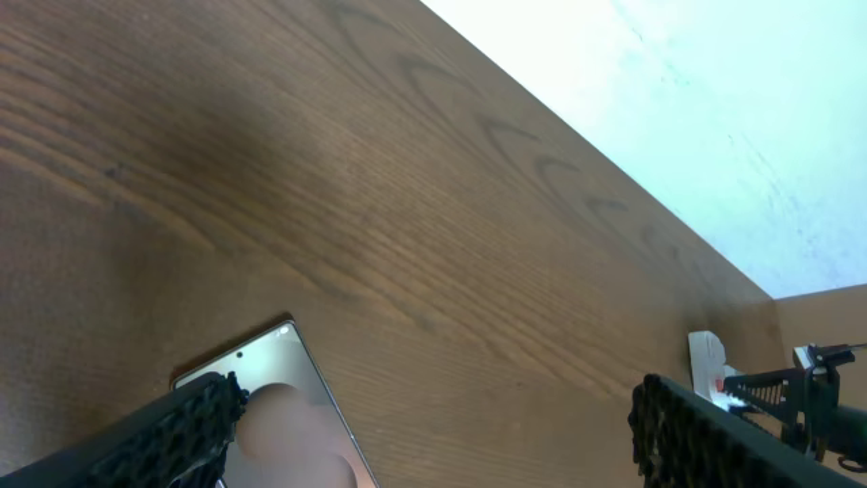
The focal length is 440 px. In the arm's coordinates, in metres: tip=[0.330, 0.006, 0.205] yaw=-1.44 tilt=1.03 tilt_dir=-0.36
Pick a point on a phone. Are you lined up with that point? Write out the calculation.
Phone: at (293, 449)
Spot straight below the gripper: (202, 417)
Gap right in the image ~ 0.052 m
Gap up in the image ~ -0.017 m
Image right, in the arm's axes = (cos(yaw), sin(yaw)) = (cos(-1.44), sin(-1.44)) = (0.130, -0.991)
Image up, in the arm's axes = (-sin(yaw), cos(yaw)) = (0.991, 0.130)
Move = gap right * image right + gap up * image up = 0.052 * (0.130, -0.991) + (-0.017) * (0.991, 0.130) = (-0.010, -0.054) m
New position = tip + move = (0.330, 0.006) + (-0.010, -0.054) = (0.320, -0.048) m
Distance to move = sqrt((-0.010)**2 + (-0.054)**2) = 0.055 m
Lined up (within 0.02 m)? 0.055 >= 0.02, so no
